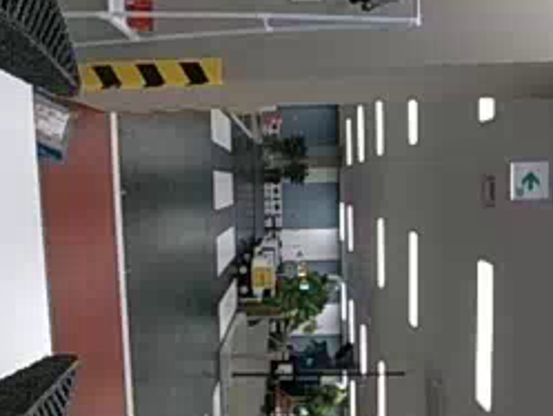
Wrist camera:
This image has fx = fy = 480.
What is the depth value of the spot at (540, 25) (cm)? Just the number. 195.7
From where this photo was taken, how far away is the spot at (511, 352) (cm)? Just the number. 360.4
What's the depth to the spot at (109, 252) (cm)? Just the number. 288.7
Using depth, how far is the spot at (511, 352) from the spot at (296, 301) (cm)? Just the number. 584.7
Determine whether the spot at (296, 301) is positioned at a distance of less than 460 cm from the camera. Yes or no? No
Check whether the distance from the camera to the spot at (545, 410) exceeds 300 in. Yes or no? No
